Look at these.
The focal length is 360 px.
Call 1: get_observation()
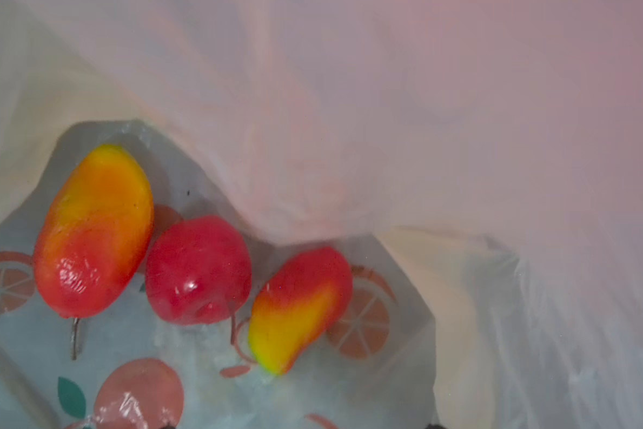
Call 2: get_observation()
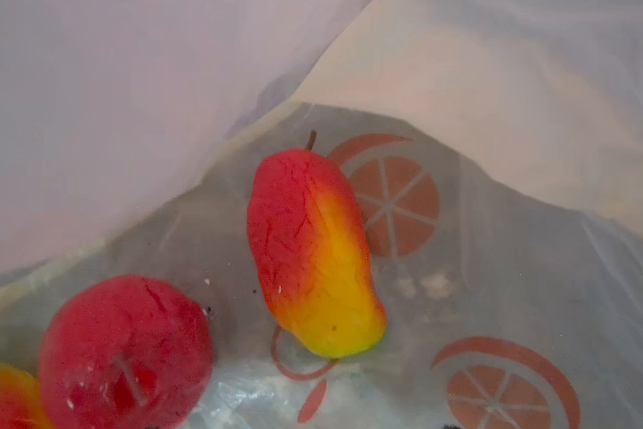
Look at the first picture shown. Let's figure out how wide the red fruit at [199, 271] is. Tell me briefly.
Around 2.3 inches, I'd say.

